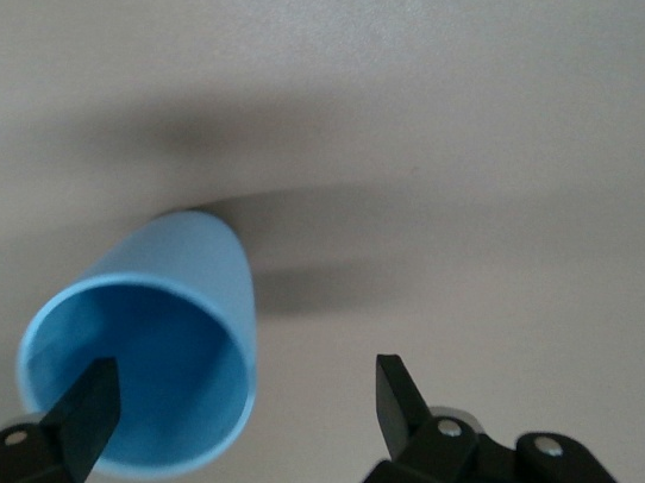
### Tell me whether the cup is left or right of the end effector.
left

### What's the range from the camera to the cup (centimeters)?
24.3

